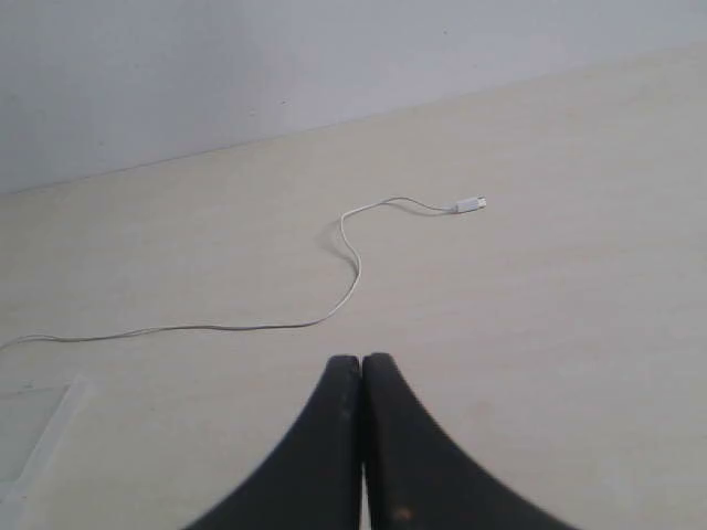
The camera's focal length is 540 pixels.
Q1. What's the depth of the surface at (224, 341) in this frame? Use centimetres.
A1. 42.1 centimetres

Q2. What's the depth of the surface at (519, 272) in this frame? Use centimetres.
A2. 41.1 centimetres

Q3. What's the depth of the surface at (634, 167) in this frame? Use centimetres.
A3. 49.0 centimetres

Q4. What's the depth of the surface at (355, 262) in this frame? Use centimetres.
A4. 46.8 centimetres

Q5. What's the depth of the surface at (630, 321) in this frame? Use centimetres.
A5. 35.0 centimetres

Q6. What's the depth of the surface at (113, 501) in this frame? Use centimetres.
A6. 32.7 centimetres

